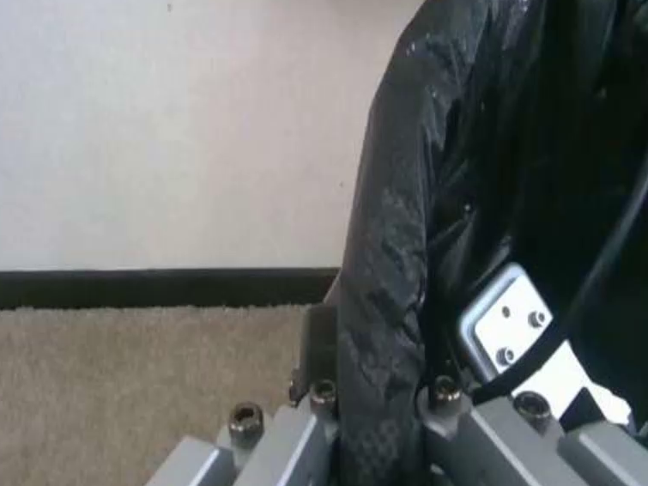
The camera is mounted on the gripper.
Query: Looking at this photo, is pixel (98, 74) or pixel (263, 284) farther from where the picture was taken?
Result: Pixel (263, 284).
Query: How much farther off is pixel (308, 215) than pixel (52, 124) (metres)?
Result: About 0.107 metres.
Query: Depth-wise, which is further back, pixel (119, 103) or pixel (82, 233)?
Result: Pixel (82, 233).
Query: How far off is pixel (308, 215) from pixel (119, 103) (metres)?
Result: About 0.249 metres.
